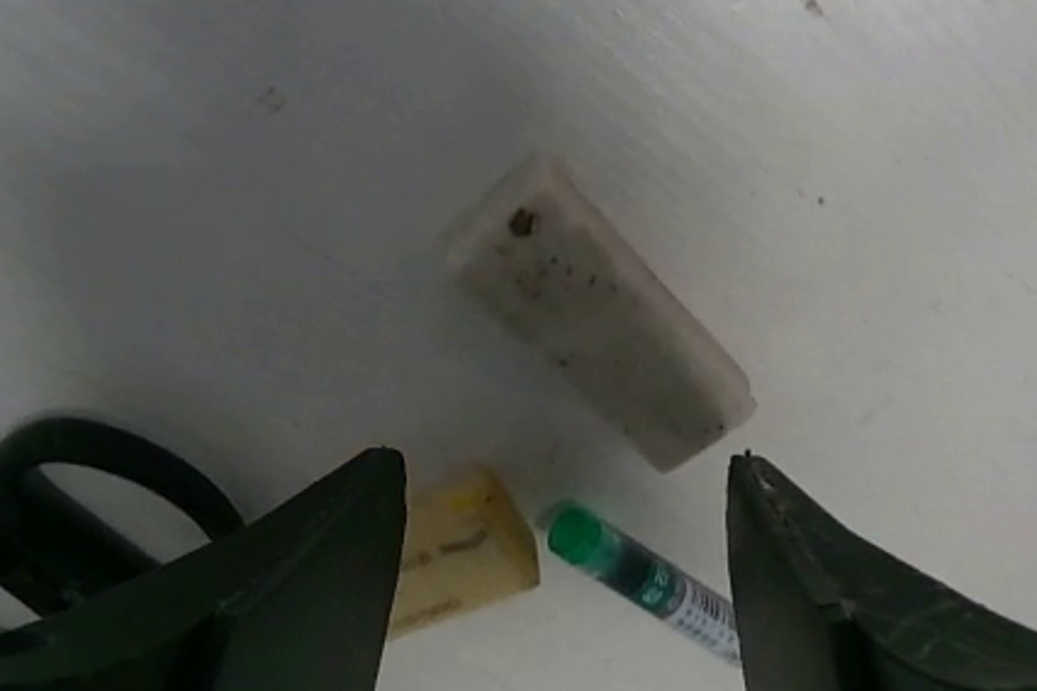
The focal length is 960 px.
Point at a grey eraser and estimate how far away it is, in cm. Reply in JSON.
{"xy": [529, 249], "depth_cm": 13.5}
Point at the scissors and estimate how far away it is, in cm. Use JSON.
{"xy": [10, 526], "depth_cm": 15.7}
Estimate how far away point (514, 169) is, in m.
0.140
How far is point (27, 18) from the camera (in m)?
0.121
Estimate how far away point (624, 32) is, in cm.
13.0
